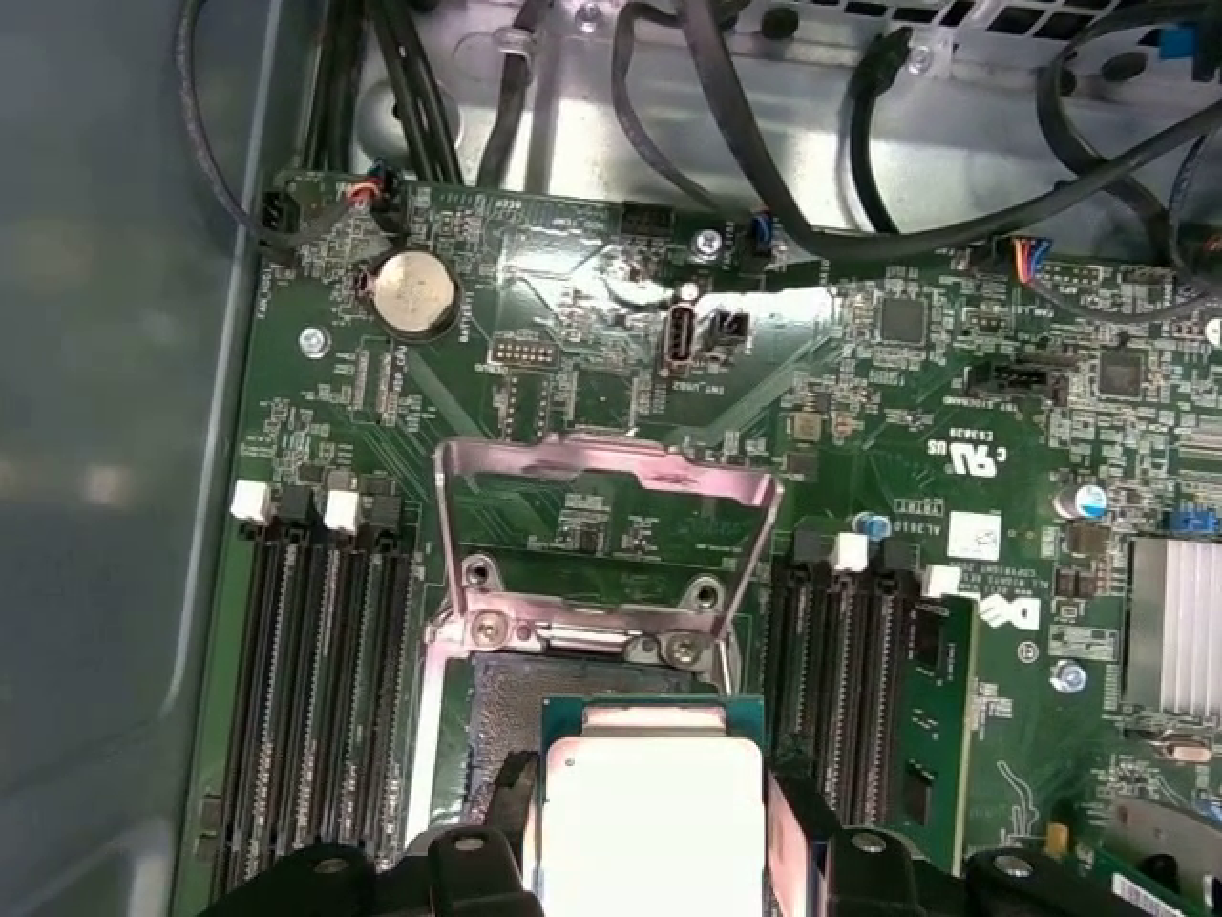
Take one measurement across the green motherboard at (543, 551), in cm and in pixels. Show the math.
Real span ≈ 22.5 cm
Edge pixels: (224, 551), (1131, 551)
Span in pixels = 1131 - 224 = 907 px
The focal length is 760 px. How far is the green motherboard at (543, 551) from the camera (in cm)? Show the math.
Depth = focal length × real span / span in pixels = 760 × 22.5 / 907 = 18.9 cm
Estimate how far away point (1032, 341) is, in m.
0.194
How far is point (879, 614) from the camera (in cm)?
18.2
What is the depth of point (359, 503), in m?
0.170
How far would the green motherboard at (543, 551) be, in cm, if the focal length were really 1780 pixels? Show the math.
Depth = focal length × real span / span in pixels = 1780 × 22.5 / 907 = 44.2 cm
